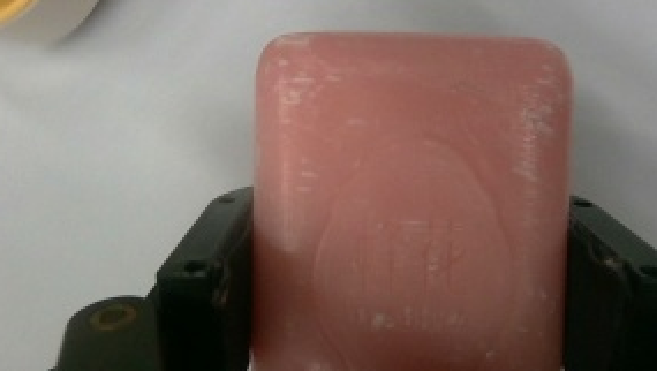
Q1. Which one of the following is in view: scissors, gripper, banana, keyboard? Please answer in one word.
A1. Gripper

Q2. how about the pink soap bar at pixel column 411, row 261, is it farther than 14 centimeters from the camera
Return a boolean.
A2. False

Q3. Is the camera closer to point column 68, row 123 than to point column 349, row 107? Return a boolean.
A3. False

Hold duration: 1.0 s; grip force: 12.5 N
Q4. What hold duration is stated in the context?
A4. The stated hold duration is 1.0 s.

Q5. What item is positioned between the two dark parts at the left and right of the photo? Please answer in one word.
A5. Soap

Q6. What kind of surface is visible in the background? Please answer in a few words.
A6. A plain white surface

